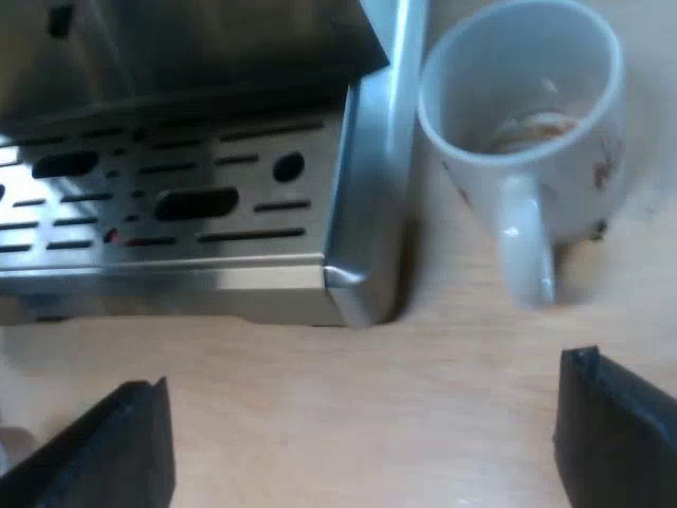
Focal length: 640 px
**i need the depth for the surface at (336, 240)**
Relative to the camera, the surface at (336, 240) sits at a depth of 317 mm.

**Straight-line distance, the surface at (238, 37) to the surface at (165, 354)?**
The surface at (238, 37) and the surface at (165, 354) sit about 193 mm from each other.

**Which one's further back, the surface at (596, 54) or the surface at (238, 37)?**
Comparing the surface at (596, 54) with the surface at (238, 37), the object at greater depth is the surface at (238, 37).

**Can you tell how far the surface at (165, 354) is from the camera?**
The distance between the lens and the surface at (165, 354) is 402 mm.

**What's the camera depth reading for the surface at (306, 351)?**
The distance between the camera and the surface at (306, 351) comes out to 364 mm.

